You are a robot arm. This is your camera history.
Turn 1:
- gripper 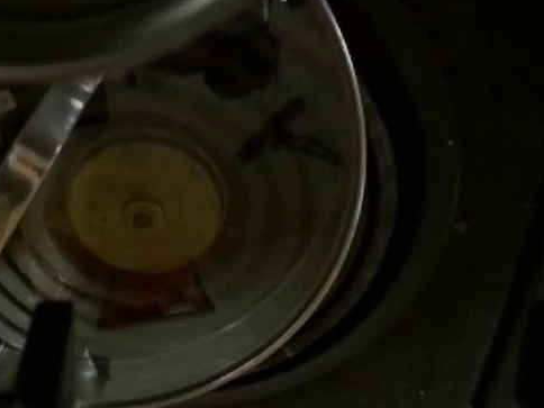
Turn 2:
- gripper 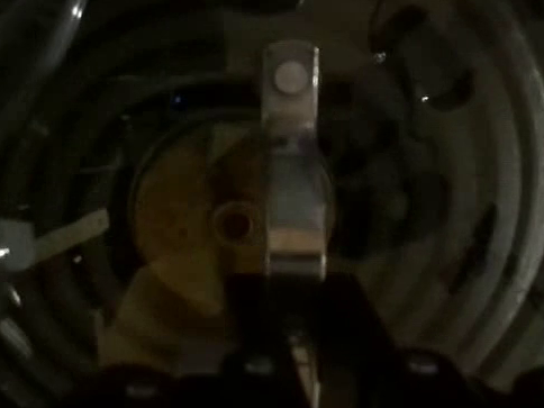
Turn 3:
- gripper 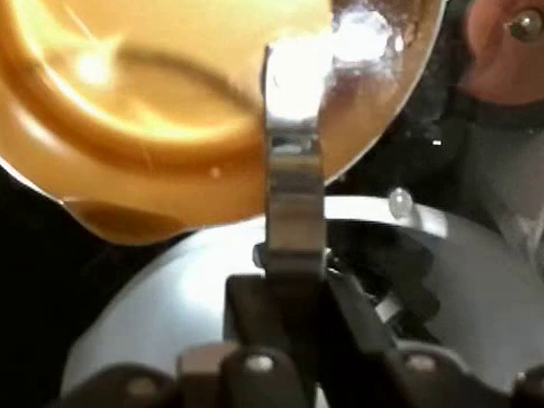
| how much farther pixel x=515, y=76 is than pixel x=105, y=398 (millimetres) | 233 |
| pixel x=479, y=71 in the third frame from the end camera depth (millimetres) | 300 |
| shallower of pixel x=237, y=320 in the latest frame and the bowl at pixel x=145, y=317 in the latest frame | pixel x=237, y=320 in the latest frame |
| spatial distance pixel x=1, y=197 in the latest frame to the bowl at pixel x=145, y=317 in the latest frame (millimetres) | 151 |
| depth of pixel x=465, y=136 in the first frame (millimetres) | 314 |
